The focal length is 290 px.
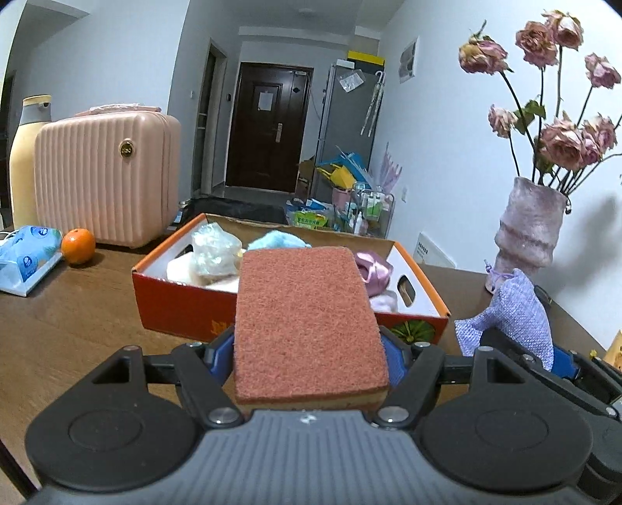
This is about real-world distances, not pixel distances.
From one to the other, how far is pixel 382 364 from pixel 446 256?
119.2cm

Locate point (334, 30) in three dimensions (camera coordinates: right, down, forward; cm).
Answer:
(36.7, -332.6, 324.2)

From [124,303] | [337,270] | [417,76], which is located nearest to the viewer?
[337,270]

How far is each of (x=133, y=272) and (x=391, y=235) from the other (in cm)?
185.2

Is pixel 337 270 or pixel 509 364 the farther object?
pixel 337 270

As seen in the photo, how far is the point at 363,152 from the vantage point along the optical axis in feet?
9.269

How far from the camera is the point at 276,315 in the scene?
13.6 cm

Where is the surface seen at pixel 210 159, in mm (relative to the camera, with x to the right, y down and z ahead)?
(-1376, -1383, 3718)

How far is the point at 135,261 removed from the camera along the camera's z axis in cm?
41.3

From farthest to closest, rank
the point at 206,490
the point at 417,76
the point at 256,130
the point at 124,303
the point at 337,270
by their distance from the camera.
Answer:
the point at 256,130, the point at 417,76, the point at 124,303, the point at 337,270, the point at 206,490

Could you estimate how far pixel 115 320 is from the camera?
27.9 cm

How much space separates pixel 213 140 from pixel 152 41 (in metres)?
1.838

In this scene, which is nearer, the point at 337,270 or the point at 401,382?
the point at 401,382

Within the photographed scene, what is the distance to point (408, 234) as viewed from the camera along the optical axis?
5.419ft

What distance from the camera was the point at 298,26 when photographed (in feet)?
10.706

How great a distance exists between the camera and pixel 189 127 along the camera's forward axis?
2.797 m

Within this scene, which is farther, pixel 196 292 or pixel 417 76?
pixel 417 76

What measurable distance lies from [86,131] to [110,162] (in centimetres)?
8.0

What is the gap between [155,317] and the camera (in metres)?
0.272

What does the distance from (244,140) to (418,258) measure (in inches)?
152.59

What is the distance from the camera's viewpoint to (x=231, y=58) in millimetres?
3435

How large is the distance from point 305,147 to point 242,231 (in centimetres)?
435.1

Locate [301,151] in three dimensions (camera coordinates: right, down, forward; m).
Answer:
(-0.132, -1.744, 4.477)
